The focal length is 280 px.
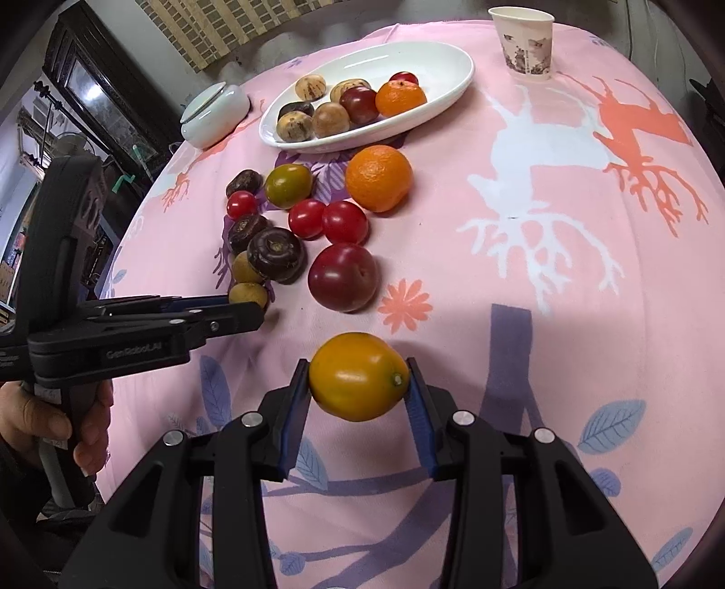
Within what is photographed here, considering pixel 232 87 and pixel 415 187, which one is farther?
pixel 232 87

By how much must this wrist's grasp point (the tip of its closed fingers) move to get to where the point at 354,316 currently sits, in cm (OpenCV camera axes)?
(-0.4, -2.4, 4.2)

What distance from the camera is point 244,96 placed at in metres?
0.376

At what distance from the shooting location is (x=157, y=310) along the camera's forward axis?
0.155 metres

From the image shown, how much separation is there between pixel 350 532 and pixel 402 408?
0.083 metres

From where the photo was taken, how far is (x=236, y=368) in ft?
0.626

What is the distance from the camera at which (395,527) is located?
0.112 meters

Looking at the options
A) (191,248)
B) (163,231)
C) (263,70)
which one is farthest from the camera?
(263,70)

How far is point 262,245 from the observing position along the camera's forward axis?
183 mm

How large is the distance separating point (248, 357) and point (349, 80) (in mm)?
287

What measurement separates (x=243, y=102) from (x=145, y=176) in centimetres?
140.3

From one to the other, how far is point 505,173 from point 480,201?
0.112 feet

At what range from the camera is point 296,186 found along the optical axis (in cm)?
21.0

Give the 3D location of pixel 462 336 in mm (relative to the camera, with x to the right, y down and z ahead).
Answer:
(55, 21, 141)

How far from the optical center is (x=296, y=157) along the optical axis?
0.866 feet

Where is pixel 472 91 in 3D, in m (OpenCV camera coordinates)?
(0.116, -0.211, 0.212)

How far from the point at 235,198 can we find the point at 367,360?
0.711 ft

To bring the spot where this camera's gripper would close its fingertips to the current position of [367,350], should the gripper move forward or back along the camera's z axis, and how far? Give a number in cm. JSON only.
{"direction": "back", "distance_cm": 2.7}

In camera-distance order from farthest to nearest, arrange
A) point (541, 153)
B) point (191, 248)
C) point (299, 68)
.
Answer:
point (299, 68)
point (191, 248)
point (541, 153)

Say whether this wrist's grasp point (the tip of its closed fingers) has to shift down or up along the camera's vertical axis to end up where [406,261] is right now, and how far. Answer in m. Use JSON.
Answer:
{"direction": "up", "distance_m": 0.058}

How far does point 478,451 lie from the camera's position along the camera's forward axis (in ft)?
0.199

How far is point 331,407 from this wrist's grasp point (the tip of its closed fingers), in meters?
0.031

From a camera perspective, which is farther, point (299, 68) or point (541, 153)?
point (299, 68)

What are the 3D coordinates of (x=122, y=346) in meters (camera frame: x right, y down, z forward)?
(-0.099, 0.021, 0.084)

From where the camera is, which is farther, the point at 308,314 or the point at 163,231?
the point at 163,231

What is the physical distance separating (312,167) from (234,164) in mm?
151

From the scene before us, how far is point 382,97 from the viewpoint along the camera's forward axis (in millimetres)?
193
